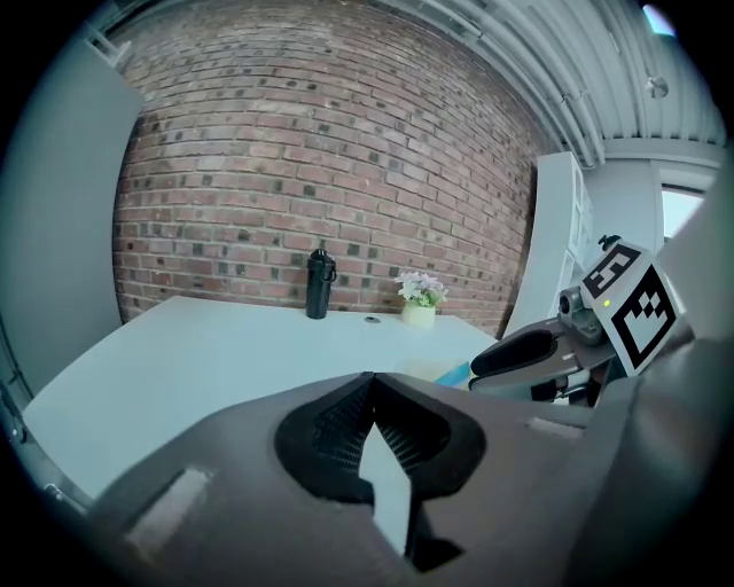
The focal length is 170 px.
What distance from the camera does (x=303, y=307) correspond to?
60.2 cm

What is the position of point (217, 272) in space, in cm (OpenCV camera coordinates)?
(-51.0, -6.3, 47.2)

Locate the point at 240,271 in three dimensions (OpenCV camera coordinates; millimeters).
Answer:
(-429, -66, 500)

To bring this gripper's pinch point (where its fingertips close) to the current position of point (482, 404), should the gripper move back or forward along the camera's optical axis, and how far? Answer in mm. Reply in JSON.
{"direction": "back", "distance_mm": 53}

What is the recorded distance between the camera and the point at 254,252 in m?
0.499

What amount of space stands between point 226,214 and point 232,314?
12.53 inches

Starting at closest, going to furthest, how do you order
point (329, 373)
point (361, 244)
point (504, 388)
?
point (504, 388) < point (329, 373) < point (361, 244)

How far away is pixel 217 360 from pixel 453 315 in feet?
2.965

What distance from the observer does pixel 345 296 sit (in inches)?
25.20

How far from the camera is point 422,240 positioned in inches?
26.51

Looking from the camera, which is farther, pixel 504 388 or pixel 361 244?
pixel 361 244

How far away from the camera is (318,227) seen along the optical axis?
542 millimetres

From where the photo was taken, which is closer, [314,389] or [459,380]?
[314,389]

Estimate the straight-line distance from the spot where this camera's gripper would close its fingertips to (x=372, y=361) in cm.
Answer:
28.5

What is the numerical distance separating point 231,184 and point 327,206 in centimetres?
33.0

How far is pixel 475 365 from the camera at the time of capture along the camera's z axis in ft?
0.554

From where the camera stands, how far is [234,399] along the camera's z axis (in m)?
0.198

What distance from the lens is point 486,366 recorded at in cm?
16.4

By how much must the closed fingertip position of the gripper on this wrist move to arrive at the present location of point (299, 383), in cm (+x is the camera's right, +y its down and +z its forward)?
(-12.8, 11.0, 16.0)

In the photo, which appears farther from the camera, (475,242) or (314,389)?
(475,242)

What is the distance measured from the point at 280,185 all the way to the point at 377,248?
39.6cm

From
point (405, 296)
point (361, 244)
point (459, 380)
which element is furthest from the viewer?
point (361, 244)

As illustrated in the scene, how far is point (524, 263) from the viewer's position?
0.972m

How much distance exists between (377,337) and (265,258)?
440 millimetres

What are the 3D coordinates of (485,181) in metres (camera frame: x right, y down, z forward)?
(0.593, -0.555, 0.692)

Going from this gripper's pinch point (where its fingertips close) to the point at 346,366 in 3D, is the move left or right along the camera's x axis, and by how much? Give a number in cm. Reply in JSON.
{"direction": "left", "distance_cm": 5.3}

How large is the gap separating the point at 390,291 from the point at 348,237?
0.270m
